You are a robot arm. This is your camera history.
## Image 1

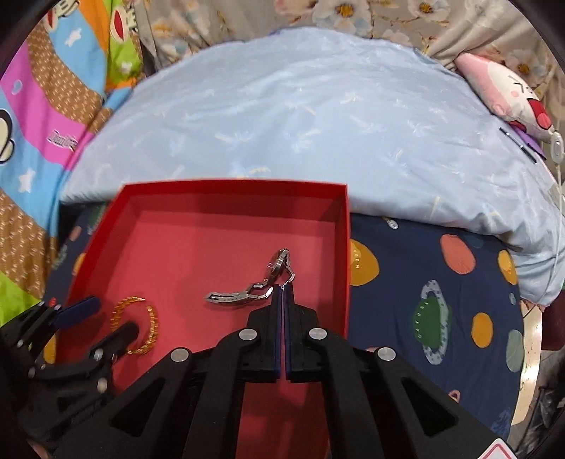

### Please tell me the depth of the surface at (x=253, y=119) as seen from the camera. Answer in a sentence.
The depth is 25 cm.

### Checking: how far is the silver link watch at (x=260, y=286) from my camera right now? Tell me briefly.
17 cm.

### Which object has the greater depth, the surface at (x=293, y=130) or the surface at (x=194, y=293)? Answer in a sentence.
The more distant is the surface at (x=293, y=130).

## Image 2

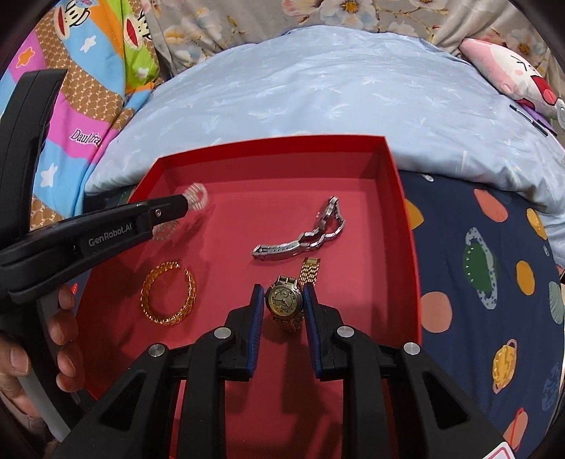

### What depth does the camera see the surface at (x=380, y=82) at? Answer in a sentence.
It's 27 cm away.

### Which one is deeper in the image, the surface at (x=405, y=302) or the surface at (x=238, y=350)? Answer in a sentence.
The surface at (x=405, y=302), it's more distant.

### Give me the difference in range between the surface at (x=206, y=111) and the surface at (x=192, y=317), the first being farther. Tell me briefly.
Approximately 14 cm.

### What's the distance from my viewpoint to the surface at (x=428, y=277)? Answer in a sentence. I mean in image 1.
That's 16 cm.

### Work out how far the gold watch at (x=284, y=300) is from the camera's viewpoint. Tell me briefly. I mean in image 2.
Depth: 12 cm.

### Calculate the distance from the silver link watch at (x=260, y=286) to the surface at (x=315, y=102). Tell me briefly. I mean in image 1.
Straight line: 26 cm.

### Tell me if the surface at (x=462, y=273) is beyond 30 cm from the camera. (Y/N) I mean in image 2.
N

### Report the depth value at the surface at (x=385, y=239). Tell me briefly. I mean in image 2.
15 cm or so.

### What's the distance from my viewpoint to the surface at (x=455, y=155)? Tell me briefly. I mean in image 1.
Estimated at 20 cm.

